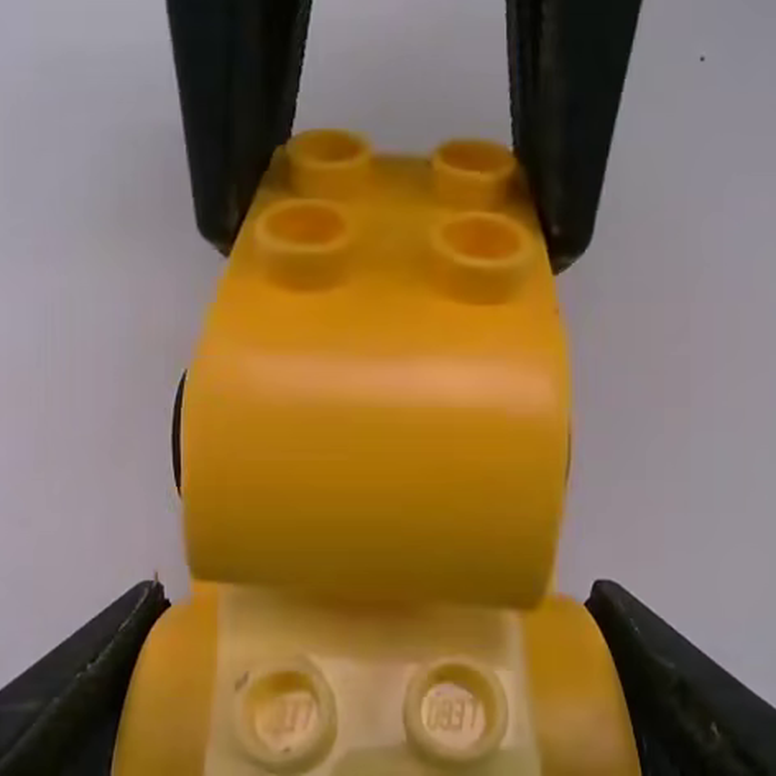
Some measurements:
- Are my finger tips less than 2 in off from the pale studded block @ [374, 711]?
- Yes
